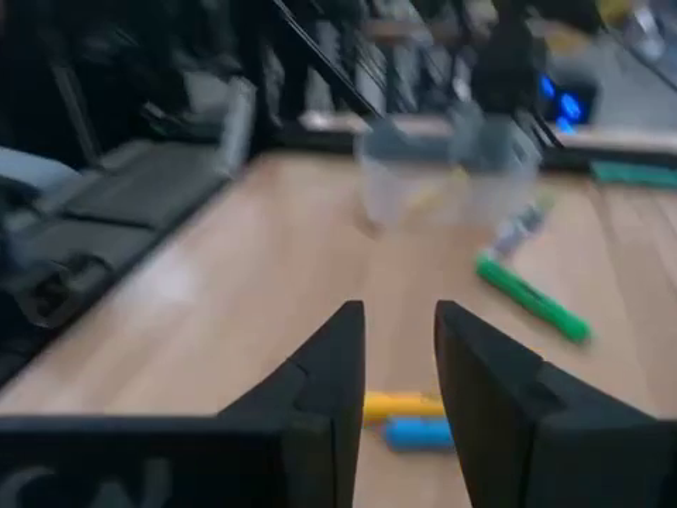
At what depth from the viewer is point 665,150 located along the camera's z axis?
0.695m

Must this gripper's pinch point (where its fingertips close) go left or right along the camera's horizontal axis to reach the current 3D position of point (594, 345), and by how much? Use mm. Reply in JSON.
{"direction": "right", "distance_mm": 201}

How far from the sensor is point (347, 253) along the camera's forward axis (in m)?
0.517

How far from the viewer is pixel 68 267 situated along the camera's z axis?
470mm

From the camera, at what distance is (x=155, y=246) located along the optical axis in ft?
1.809

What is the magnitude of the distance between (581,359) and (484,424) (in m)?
0.342

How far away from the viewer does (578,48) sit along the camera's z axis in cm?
31.7

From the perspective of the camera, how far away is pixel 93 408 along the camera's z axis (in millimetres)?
342

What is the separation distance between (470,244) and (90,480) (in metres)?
0.514

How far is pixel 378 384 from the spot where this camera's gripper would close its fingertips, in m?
0.256

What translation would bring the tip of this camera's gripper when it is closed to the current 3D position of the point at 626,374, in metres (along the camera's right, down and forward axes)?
(0.211, 0.075, 0.240)

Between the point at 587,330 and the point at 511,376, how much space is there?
35.3 cm

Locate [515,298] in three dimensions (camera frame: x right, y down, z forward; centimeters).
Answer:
(16.4, 4.1, 42.2)

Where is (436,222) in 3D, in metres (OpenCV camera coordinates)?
(0.121, -0.039, 0.567)

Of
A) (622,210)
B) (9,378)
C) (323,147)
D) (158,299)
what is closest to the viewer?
(9,378)

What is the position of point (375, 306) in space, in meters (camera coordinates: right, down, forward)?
(0.036, 0.050, 0.436)

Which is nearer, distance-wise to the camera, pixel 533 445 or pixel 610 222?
pixel 533 445

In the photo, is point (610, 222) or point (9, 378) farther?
point (610, 222)

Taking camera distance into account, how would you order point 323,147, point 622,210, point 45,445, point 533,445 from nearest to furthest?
1. point 45,445
2. point 533,445
3. point 622,210
4. point 323,147

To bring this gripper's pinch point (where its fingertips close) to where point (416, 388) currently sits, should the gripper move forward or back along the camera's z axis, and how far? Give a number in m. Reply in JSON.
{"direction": "forward", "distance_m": 0.238}

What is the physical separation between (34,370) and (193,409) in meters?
0.150

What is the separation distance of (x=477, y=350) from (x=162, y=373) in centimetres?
34.4

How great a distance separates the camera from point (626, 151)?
2.266 ft

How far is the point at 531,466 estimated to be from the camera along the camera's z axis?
60 mm

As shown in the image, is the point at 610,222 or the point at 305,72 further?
the point at 305,72

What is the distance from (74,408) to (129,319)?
0.105 m

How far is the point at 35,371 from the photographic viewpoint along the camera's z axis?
37.9cm
